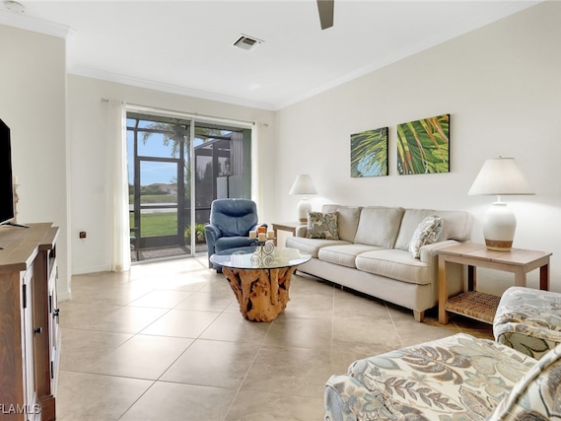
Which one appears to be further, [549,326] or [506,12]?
[506,12]

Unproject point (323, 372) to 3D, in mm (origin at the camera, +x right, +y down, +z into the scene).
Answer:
(263, 976, 1887)

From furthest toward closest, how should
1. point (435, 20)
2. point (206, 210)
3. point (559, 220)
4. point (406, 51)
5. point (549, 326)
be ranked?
point (206, 210)
point (406, 51)
point (435, 20)
point (559, 220)
point (549, 326)

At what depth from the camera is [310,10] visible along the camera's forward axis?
2.76 metres

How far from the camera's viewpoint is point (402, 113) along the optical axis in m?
3.60

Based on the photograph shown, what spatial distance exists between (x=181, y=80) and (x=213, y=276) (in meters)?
2.82

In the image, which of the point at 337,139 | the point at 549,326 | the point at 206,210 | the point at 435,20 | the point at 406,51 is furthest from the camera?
the point at 206,210

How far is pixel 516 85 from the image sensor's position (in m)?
2.67

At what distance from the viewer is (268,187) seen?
5.81 m

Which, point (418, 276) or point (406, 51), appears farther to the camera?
point (406, 51)

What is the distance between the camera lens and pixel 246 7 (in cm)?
275

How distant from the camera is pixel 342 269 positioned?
10.8 feet

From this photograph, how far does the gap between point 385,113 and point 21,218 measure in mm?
4033

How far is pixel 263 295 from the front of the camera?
2.62m

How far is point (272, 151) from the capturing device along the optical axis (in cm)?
586

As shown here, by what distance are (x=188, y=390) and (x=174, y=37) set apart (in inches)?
129

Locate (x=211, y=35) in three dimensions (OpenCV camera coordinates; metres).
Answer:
(-0.71, -1.81, 3.25)

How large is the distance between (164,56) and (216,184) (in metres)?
2.21

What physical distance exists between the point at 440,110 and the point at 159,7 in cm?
287

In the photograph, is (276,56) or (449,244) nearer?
(449,244)

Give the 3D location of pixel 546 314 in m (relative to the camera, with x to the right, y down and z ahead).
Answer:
(1.19, 0.46, 1.38)

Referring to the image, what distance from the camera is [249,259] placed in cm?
277

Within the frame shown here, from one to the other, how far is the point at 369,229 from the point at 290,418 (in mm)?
2504
